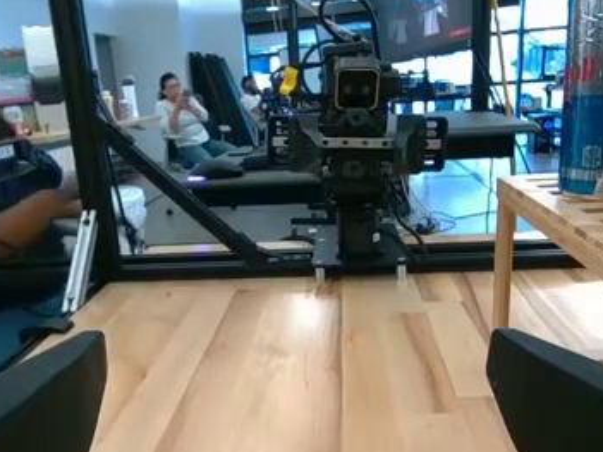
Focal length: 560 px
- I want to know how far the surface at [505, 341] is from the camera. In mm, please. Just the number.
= 106
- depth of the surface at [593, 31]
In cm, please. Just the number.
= 35.7
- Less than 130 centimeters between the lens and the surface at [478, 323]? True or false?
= true
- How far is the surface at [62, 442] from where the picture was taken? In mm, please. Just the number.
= 83
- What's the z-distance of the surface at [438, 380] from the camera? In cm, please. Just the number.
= 48.9
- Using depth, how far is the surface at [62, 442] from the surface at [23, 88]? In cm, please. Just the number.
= 310.2
